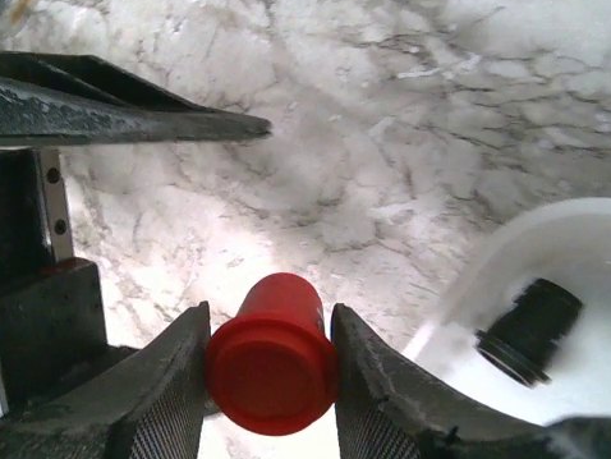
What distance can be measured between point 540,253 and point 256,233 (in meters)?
0.175

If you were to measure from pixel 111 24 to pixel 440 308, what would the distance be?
405 mm

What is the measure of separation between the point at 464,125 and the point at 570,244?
91mm

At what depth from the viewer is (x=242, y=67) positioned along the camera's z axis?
36.9cm

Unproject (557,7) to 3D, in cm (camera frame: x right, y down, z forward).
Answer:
(13.0, -11.5, 27.2)

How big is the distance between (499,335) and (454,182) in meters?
0.093

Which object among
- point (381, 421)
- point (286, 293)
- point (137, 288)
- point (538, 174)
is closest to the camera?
point (381, 421)

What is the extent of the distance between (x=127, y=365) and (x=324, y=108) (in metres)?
0.261

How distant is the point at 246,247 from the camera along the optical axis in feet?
1.108

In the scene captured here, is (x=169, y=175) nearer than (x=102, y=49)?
Yes

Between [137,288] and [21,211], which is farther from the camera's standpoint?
[137,288]

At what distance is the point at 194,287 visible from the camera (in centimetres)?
35.3

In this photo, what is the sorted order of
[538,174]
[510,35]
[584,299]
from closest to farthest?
[584,299] < [538,174] < [510,35]

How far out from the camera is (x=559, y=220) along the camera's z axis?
0.641 feet

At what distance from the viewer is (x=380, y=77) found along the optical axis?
314 mm

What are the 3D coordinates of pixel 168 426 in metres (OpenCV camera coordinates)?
(-0.024, 0.034, 0.084)

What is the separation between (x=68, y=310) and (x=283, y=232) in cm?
16.2

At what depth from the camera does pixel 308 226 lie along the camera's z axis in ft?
1.042

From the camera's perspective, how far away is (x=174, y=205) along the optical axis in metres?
0.377

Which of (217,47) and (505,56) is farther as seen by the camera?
(217,47)

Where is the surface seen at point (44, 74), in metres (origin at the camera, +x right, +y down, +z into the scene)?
(-0.081, -0.048, 0.153)

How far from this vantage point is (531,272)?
244 millimetres

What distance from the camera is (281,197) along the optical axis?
1.087 ft
